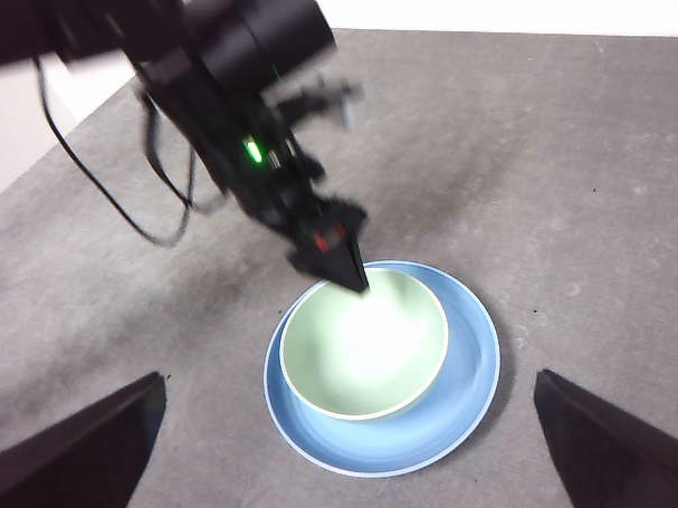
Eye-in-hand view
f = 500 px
1. In relation to the bowl at (363, 342), is the plate at (465, 380) right or left in the image?
1: left 2: right
2: right
2. do the fingertips undershoot the bowl at (363, 342) when the gripper goes 600 mm forward?
1: Yes 2: No
2: No
